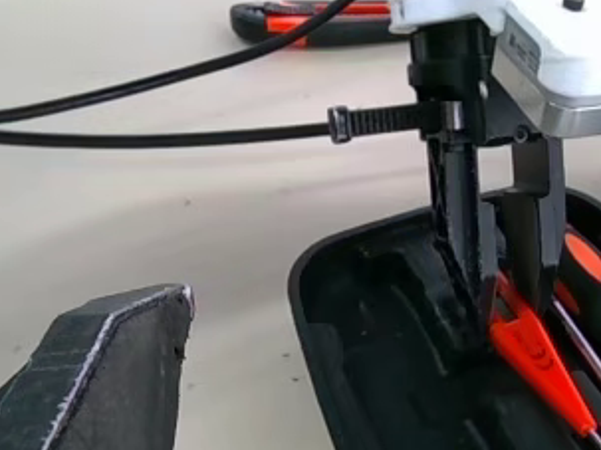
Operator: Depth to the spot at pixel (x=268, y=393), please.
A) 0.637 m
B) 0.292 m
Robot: B
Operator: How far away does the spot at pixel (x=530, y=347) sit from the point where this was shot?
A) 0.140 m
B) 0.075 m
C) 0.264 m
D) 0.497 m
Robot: C
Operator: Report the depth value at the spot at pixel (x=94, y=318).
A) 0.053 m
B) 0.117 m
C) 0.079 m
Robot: C
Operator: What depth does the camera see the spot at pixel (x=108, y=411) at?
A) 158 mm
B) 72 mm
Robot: B
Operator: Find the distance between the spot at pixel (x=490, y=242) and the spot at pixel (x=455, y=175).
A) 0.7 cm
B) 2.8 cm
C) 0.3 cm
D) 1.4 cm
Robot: B
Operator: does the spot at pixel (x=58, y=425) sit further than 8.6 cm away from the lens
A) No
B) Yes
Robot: A
